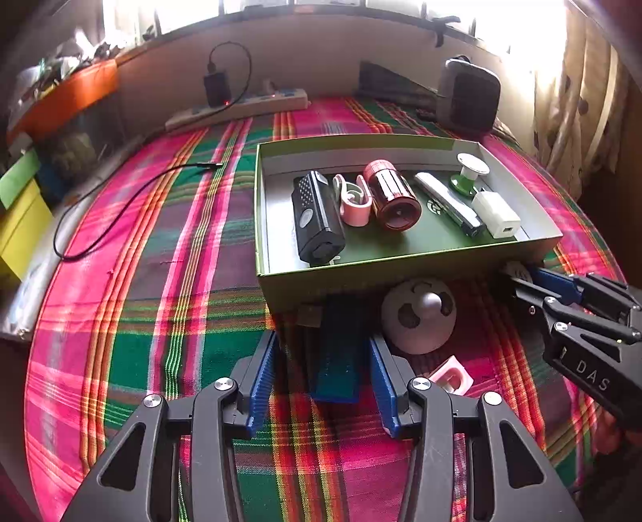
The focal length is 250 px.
Depth estimate for point [411, 106], please.
Answer: 15.5 inches
Depth estimate for point [159, 211], please.
Answer: 7.8 inches
Depth estimate for point [212, 122], please.
Answer: 13.2 inches
